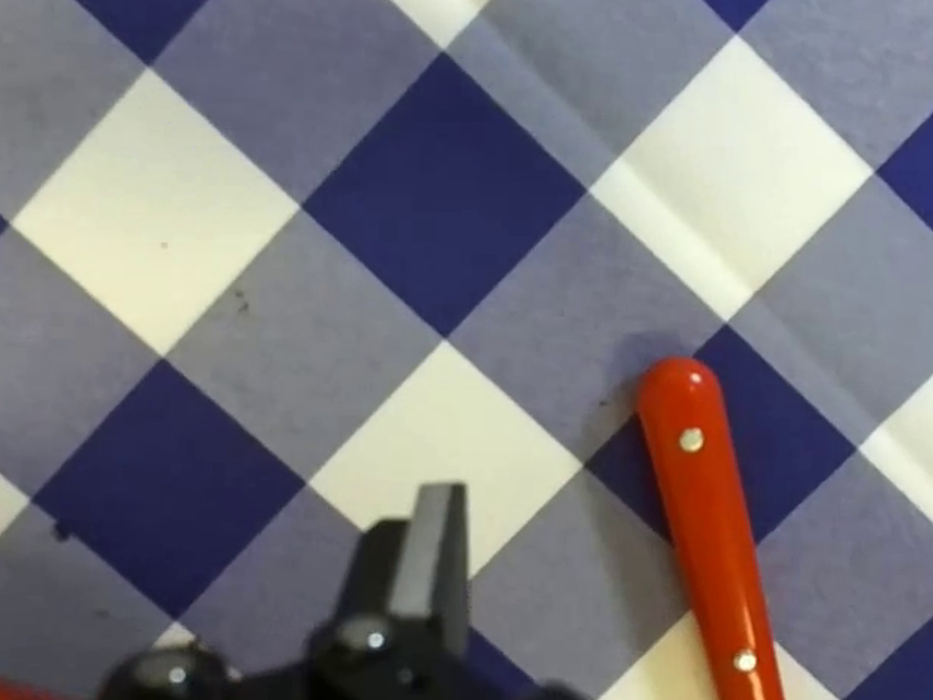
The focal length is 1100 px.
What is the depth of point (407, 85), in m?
0.231
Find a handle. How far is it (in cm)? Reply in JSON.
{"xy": [680, 401], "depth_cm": 23.2}
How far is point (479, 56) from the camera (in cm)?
23.0
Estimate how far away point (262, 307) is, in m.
0.237
